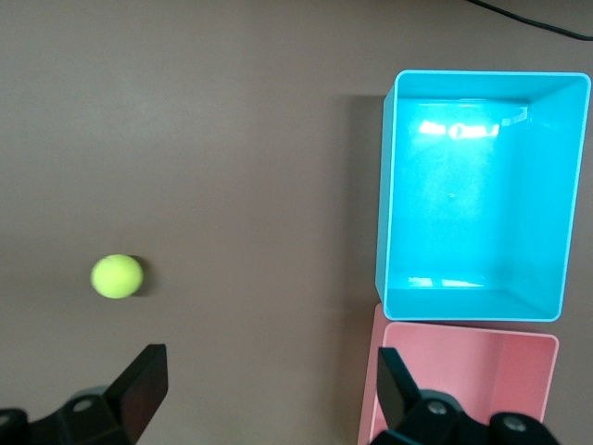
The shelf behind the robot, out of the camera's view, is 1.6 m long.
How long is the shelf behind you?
1.6 m
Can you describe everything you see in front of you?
A blue bin and a pink bin sit next to each other on the right side of a plain grey-brown surface, and a yellow-green ball lies on the left. Two black gripper fingers reach in from the bottom, and a dark cable crosses the top right corner.
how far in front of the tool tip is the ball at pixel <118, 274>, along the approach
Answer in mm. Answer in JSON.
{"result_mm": 313}
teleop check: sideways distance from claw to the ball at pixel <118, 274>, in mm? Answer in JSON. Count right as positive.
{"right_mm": -229}
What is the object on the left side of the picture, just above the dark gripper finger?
It is a yellow-green ball.
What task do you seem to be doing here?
Probably sorting an object into a bin.
